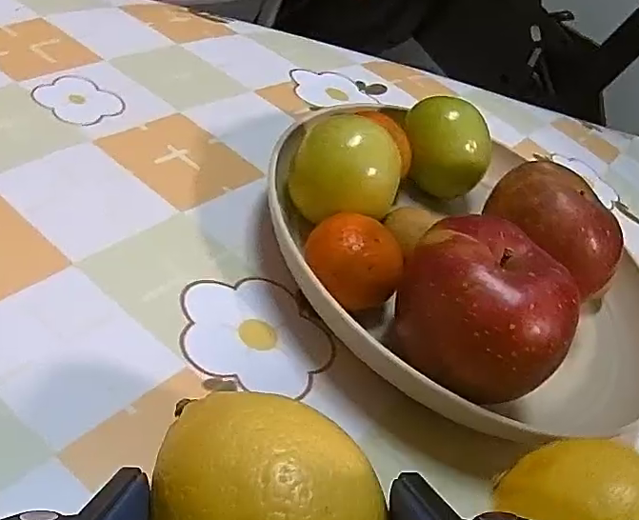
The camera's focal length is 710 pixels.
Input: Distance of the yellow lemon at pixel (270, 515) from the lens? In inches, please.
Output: 5.2 in, roughly.
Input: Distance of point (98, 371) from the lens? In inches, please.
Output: 8.3 in, roughly.
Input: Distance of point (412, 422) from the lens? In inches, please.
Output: 9.6 in, roughly.
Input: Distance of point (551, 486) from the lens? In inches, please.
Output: 7.3 in, roughly.
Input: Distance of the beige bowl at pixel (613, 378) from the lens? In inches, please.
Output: 11.6 in, roughly.
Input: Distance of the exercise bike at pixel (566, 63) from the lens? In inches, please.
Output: 47.1 in, roughly.
